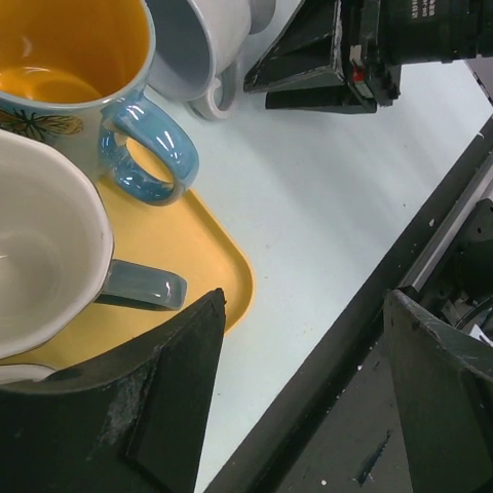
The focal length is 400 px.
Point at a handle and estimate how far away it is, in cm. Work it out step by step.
Position in the image: (138, 120)
Edge pixels: (108, 115), (184, 191)
Size in the image = √((184 − 108)² + (191 − 115)²) = 107 px
Physical size ≈ 5.1 cm
Depth = focal length × physical size ÷ size in the image = 400 × 5.1 ÷ 107 = 19.1 cm
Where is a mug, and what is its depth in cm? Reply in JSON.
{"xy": [63, 66], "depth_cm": 24.1}
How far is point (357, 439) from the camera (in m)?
0.32
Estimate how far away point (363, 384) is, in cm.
33.5
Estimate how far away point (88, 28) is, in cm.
20.3
